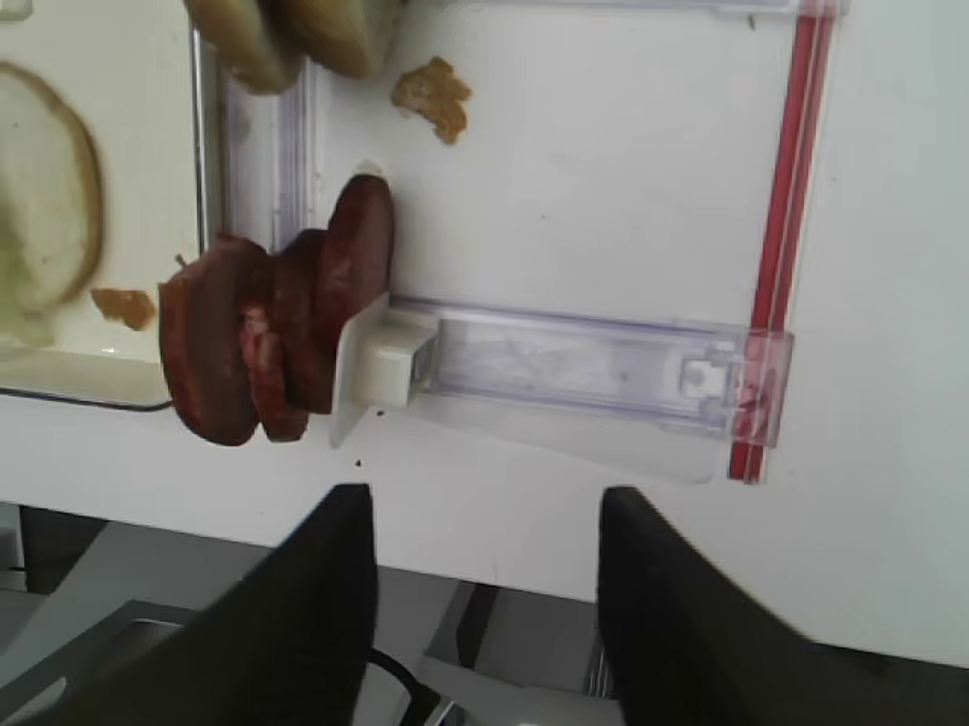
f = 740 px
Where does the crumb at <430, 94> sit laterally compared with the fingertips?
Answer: Left: 0.7 inches.
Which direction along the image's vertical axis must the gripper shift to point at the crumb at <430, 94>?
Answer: Up.
